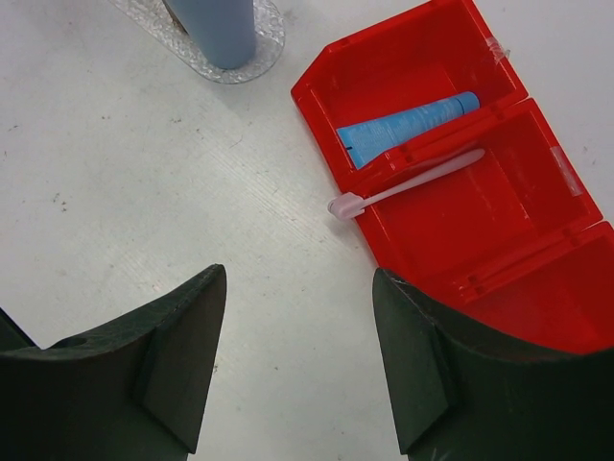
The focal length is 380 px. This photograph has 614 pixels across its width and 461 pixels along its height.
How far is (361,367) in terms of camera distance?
370 mm

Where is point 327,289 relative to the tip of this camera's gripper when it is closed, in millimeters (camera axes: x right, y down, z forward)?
(26, 42, 233)

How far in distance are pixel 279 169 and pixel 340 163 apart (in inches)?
2.84

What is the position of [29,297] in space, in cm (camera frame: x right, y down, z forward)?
(-28.7, 7.1, 38.8)

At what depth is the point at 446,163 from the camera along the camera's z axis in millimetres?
370

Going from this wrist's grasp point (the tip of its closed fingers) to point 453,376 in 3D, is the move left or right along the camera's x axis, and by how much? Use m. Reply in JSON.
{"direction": "right", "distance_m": 0.031}

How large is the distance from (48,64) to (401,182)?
41.6 cm

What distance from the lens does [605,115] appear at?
1.324 ft

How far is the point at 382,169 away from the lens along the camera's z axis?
329mm

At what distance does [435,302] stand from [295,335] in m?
0.29

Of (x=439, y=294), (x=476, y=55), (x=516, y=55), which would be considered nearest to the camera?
(x=439, y=294)

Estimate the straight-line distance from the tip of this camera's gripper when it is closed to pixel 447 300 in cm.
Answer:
20.7

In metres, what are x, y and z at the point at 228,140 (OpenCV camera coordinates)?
(-0.082, -0.095, 0.408)

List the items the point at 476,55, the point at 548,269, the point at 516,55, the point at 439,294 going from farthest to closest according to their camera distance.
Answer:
the point at 516,55 > the point at 548,269 > the point at 476,55 > the point at 439,294

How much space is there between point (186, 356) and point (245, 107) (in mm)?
356

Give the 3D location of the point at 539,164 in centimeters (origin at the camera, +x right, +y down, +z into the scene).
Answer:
(21.2, -5.8, 33.7)

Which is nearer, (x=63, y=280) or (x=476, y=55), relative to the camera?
(x=476, y=55)

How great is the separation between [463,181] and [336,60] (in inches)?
7.08

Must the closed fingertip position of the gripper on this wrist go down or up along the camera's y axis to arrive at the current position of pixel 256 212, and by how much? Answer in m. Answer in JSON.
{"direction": "up", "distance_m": 0.036}

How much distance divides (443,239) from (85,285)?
0.37m

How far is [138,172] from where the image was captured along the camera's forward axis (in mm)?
405

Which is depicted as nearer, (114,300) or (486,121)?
(486,121)

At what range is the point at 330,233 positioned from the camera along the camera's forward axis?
15.39 inches

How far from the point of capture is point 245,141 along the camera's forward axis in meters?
0.41

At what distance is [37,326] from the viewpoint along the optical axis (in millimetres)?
384

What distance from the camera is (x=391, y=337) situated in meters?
0.12

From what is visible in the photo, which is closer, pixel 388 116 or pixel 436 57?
pixel 388 116
